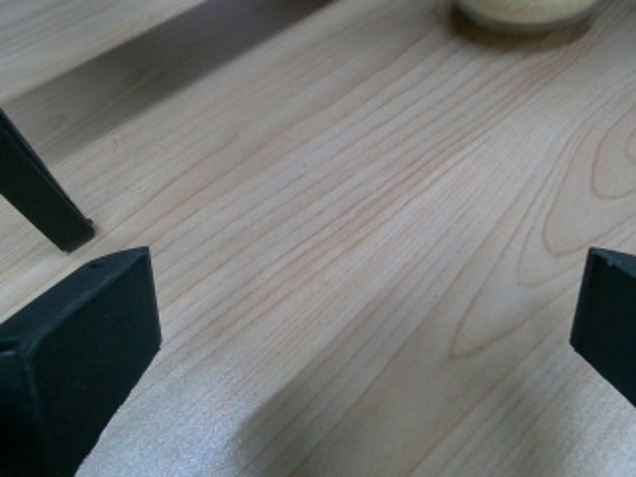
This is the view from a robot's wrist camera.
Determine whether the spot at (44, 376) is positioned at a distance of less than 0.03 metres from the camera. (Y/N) N.
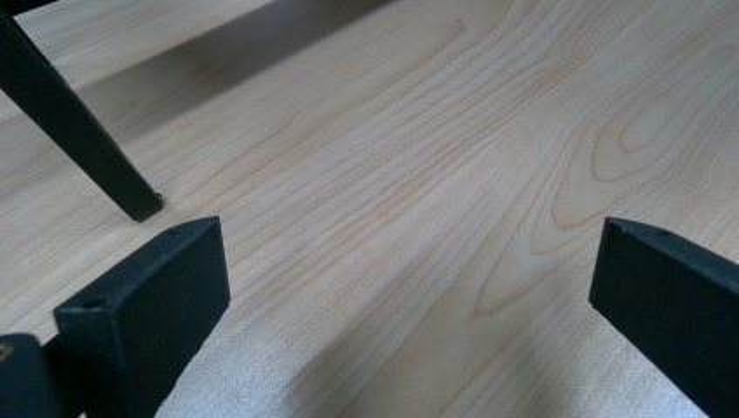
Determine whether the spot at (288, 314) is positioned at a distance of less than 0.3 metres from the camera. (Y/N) Y.
